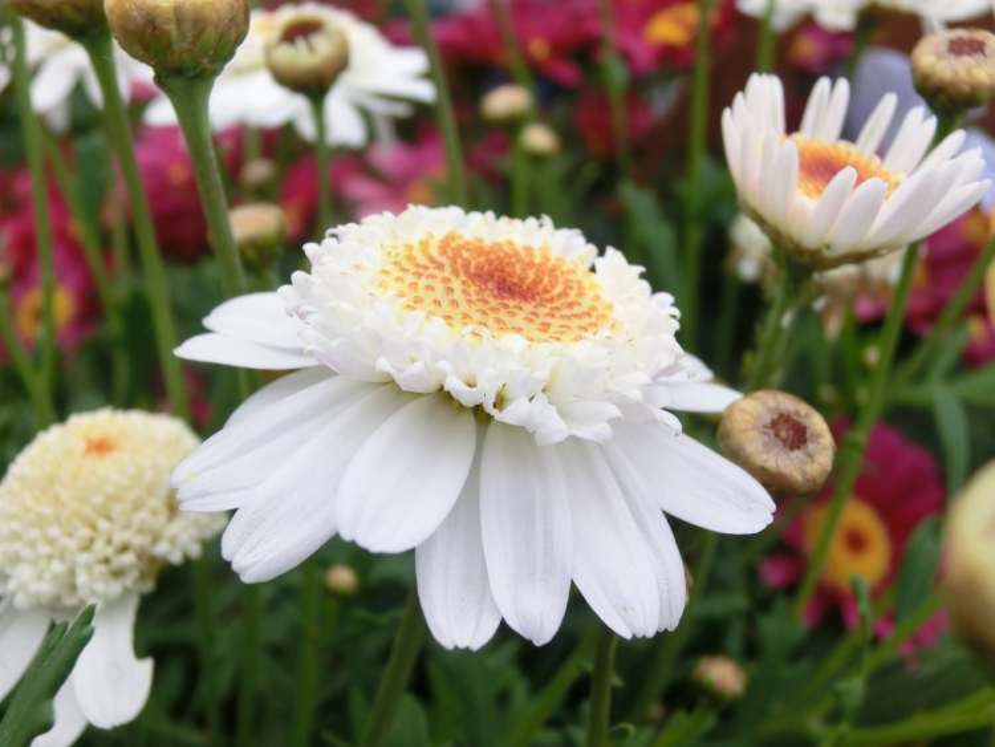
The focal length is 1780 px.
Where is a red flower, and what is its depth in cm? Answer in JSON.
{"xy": [862, 527], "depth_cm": 25.7}
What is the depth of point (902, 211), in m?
0.15
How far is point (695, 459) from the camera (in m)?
0.14
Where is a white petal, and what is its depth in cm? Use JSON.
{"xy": [526, 532], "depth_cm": 13.4}
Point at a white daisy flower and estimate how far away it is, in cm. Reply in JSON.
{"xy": [471, 425], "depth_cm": 13.8}
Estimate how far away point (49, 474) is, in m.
0.16
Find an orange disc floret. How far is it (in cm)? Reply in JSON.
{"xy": [496, 288], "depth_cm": 14.5}
